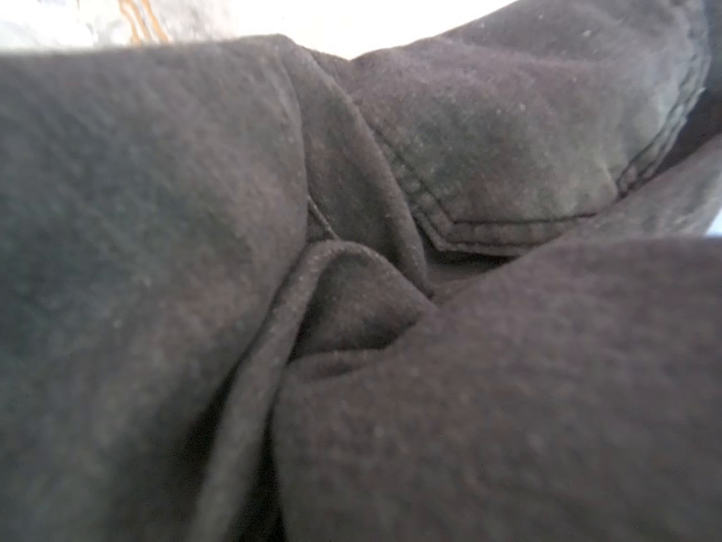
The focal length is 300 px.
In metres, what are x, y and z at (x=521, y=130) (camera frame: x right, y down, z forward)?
(0.039, -0.032, 0.077)

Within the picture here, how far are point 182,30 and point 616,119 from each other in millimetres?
128

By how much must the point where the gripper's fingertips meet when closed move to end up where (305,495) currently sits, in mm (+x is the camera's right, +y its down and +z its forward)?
(0, -16, -46)

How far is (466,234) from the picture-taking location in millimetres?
77

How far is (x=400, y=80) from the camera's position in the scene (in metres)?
0.077

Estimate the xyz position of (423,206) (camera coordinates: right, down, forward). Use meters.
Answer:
(0.015, -0.015, 0.077)

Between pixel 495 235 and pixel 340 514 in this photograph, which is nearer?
pixel 340 514

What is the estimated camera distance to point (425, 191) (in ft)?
0.251

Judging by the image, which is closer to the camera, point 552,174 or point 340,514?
point 340,514

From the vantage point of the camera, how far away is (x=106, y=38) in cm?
8.1

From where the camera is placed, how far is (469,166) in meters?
0.077

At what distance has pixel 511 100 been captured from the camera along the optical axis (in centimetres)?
7.8

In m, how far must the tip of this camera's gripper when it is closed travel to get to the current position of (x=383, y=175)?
0.075

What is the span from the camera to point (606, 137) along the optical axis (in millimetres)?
83

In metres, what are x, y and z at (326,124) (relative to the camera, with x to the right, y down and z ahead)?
(-0.008, -0.032, 0.071)

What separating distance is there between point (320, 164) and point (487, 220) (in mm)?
43

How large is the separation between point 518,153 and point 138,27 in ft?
0.373

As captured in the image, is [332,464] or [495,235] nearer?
[332,464]

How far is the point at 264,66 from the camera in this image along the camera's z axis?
2.48 inches

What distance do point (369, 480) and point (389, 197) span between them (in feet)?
0.172

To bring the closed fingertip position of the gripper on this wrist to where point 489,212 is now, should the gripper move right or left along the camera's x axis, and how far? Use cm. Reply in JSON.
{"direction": "right", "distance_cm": 4.0}

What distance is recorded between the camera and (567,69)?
8.3cm
